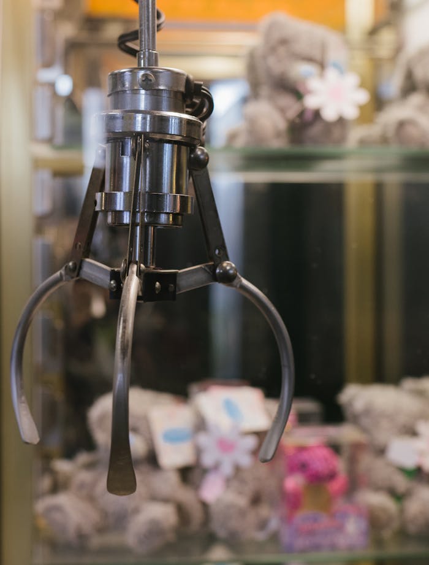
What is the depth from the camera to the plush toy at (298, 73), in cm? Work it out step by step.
Edges: (248, 97), (369, 97)
Real size parallel to the image plane ≈ 14.7 cm
Size in pixels = 369 - 248 = 121 px
Focal length ≈ 700 px
Distance from the camera = focal length × real size / size in pixels = 700 × 14.7 / 121 = 85.0 cm
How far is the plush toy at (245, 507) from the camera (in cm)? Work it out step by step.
Edges: (253, 460), (253, 543)
Real size parallel to the image plane ≈ 9.5 cm
Size in pixels = 543 - 460 = 83 px
Distance from the camera = focal length × real size / size in pixels = 700 × 9.5 / 83 = 80.1 cm
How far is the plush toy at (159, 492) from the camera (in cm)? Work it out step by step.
Edges: (34, 507), (204, 507)
Real size parallel to the image plane ≈ 19.2 cm
Size in pixels = 204 - 34 = 170 px
Distance from the camera = focal length × real size / size in pixels = 700 × 19.2 / 170 = 79.1 cm
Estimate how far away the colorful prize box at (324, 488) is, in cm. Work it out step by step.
Edges: (325, 425), (325, 551)
Real size parallel to the image plane ≈ 14.3 cm
Size in pixels = 551 - 425 = 126 px
Distance from the camera = focal length × real size / size in pixels = 700 × 14.3 / 126 = 79.4 cm
